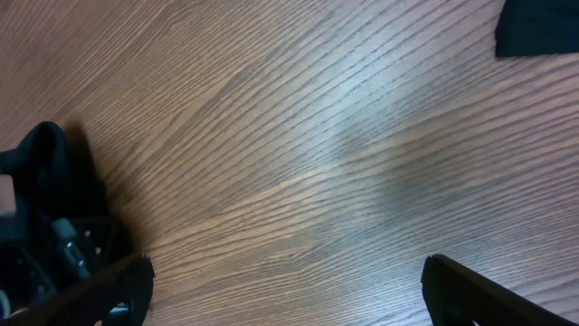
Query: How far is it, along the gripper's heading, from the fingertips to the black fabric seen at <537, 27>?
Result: 16.2cm more.
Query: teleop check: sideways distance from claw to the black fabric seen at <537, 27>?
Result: Around 18.1cm to the right.
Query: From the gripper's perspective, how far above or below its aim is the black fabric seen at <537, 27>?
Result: 7.2cm up in the wrist view.
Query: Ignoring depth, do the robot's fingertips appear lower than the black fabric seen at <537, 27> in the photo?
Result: Yes.
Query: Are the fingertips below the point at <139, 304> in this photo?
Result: No.
